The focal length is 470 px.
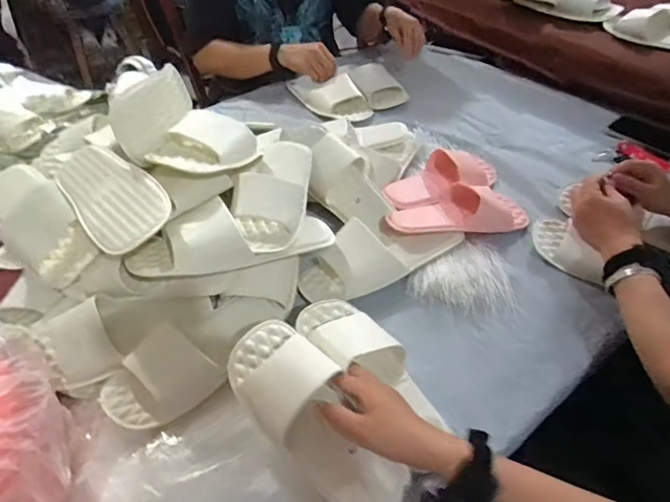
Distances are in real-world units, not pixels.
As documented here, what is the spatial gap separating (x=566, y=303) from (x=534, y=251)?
9.4 centimetres

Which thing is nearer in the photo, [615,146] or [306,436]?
[306,436]

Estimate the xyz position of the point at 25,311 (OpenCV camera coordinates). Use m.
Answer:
(-0.418, 0.082, 0.663)

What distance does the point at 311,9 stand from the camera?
1.147m

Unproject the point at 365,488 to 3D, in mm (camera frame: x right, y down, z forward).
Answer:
(31, 237, 474)

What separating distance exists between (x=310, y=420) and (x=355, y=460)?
0.062 metres

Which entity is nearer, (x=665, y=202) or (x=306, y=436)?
(x=306, y=436)

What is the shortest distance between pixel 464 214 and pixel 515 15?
0.668 meters

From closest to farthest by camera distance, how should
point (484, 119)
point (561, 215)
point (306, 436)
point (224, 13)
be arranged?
point (306, 436), point (561, 215), point (484, 119), point (224, 13)

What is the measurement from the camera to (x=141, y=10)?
7.353ft

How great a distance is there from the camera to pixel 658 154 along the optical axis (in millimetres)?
795

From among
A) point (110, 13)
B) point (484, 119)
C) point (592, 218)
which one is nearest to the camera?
point (592, 218)

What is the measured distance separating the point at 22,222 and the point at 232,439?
406 mm

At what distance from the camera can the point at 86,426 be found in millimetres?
578

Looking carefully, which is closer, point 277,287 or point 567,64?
point 277,287

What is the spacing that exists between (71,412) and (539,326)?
23.57 inches

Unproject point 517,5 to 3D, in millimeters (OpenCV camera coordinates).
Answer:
(437, -587, 1092)

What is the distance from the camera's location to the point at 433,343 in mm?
634

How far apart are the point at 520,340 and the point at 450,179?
1.016 feet

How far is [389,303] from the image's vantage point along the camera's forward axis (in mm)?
670

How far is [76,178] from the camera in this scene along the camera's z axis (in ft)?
2.078

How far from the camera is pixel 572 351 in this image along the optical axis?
1.949 feet

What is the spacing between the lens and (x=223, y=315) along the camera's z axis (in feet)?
2.088
